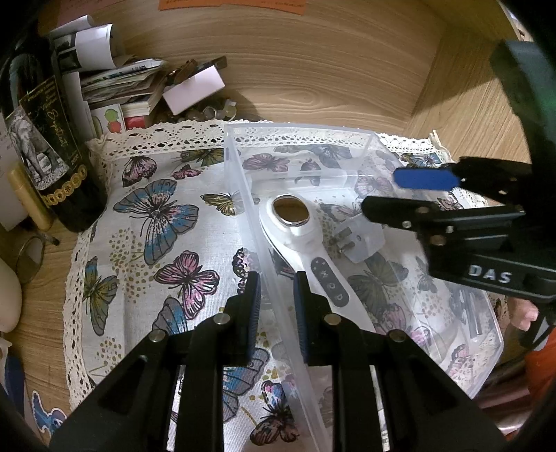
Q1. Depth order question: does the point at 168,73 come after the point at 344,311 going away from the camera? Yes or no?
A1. Yes.

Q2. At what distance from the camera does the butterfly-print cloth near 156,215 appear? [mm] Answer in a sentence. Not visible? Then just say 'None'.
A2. The butterfly-print cloth near 156,215 sits about 180 mm away.

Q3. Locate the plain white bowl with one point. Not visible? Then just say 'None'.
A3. None

